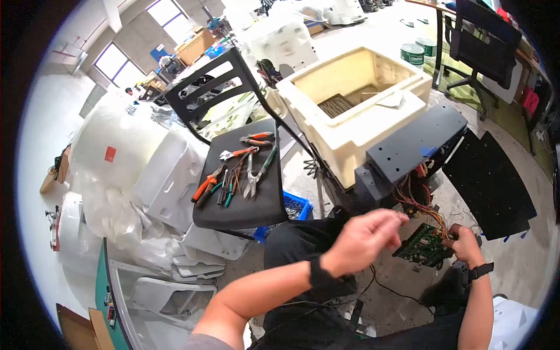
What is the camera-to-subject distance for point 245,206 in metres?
0.556

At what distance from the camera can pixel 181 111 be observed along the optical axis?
1.917 ft

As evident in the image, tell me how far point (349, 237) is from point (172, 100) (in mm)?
743

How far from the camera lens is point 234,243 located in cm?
91.0

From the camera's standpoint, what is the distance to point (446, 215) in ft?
2.131

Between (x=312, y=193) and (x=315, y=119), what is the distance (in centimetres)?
64.1

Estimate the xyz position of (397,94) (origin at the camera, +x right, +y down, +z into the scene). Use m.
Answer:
(0.245, -0.211, 0.330)

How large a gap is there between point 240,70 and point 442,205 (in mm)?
1063

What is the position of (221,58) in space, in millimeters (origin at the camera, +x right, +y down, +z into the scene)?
(-227, -401, 437)

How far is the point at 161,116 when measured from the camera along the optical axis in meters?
0.673

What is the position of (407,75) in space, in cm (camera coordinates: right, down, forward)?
(37.0, -35.2, 41.2)

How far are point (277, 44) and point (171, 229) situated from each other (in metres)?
1.350

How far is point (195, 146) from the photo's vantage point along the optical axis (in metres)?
0.705

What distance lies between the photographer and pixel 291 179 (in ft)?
3.541

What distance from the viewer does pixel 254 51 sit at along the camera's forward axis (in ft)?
3.261

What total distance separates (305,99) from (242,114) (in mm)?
599

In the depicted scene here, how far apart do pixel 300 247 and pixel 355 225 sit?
20.9cm

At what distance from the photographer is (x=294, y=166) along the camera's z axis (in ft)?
3.602
